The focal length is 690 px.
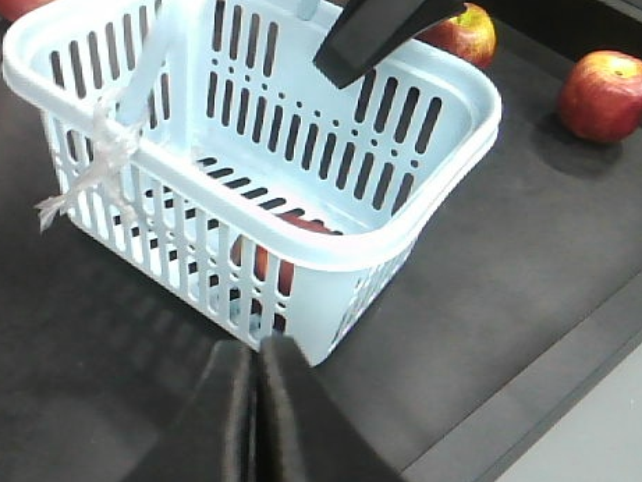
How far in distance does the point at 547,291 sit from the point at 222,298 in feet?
0.812

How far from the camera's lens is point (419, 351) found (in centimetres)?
47.0

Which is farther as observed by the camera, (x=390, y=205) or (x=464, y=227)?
(x=464, y=227)

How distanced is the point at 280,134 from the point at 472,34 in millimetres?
214

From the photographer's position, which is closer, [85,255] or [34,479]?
[34,479]

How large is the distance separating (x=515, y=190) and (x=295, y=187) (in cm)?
18.9

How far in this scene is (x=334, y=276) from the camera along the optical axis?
357mm

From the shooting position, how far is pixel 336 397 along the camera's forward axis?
0.436m

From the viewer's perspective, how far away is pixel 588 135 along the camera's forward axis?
644mm

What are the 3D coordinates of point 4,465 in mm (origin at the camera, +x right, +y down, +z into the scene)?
(-174, 124, 372)

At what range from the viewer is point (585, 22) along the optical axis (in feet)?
2.417

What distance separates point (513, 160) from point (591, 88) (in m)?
0.089

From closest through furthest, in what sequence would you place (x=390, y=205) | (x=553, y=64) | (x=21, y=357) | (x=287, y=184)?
1. (x=21, y=357)
2. (x=390, y=205)
3. (x=287, y=184)
4. (x=553, y=64)

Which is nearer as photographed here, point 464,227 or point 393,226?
point 393,226

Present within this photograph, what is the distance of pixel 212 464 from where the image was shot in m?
0.078

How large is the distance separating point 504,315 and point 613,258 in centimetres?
11.8

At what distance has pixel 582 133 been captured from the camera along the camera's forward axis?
0.646 m

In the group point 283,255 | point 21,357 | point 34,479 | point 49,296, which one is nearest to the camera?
point 283,255

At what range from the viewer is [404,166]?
487mm

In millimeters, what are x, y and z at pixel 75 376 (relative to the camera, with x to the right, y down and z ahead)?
(-151, 84, 415)

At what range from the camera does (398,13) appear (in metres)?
0.326

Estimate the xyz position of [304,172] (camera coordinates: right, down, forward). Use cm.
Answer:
(-1.4, -5.4, 54.3)

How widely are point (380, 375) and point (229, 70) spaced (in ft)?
0.846
